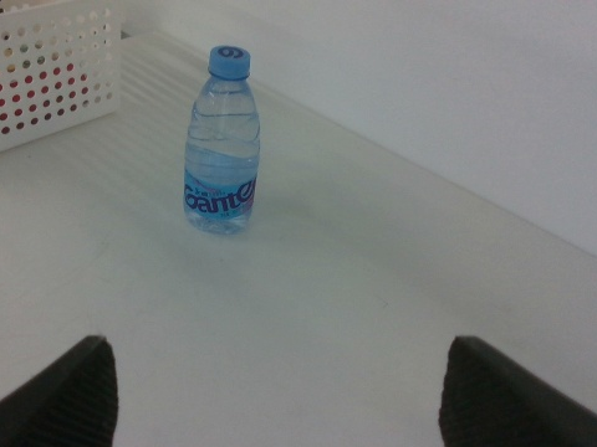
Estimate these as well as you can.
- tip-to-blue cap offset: 0.025 metres to the left, 0.041 metres up, 0.333 metres forward
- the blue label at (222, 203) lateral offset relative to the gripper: 0.036 metres to the left
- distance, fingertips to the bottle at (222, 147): 0.349 metres
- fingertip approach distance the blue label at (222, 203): 0.361 metres
